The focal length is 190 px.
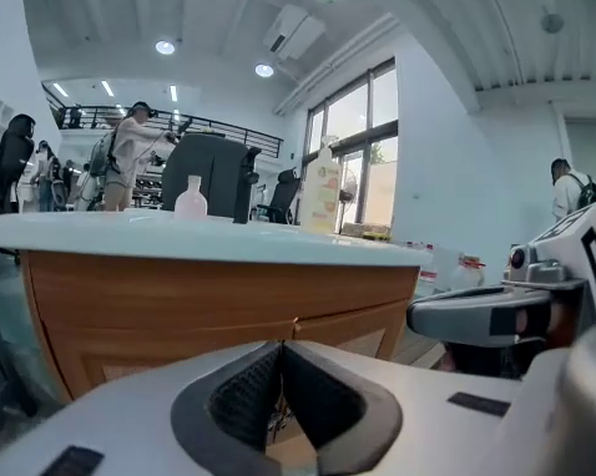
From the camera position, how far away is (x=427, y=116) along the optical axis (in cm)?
234.1

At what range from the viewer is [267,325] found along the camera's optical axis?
194 millimetres

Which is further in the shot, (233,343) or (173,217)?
(173,217)

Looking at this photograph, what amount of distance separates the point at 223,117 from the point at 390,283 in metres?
6.794

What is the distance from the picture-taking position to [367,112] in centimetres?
366.6

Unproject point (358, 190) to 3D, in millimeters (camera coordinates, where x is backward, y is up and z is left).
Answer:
(-3919, 1022, -1291)

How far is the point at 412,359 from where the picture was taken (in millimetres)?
842

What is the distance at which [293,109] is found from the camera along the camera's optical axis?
5.890 meters

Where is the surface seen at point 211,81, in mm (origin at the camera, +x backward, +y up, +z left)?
(-4642, 5031, 2603)

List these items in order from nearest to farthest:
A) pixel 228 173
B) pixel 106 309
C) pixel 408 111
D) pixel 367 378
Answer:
pixel 367 378 < pixel 106 309 < pixel 228 173 < pixel 408 111

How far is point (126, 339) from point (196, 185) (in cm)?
37.2

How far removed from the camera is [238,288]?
17.0 cm

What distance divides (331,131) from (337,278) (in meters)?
5.477

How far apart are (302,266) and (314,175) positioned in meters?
0.403

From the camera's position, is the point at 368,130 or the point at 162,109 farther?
the point at 162,109

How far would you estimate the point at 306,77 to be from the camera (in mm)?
4552

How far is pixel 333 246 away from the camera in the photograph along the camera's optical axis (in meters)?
0.203

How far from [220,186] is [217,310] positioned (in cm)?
72.1

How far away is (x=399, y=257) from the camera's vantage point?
0.275m

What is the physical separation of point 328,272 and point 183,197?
0.373 metres

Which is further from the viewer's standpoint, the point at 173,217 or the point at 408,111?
the point at 408,111

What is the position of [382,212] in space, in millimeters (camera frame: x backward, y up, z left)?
(-3437, 486, -1586)

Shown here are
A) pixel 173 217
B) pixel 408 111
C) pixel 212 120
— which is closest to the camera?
pixel 173 217
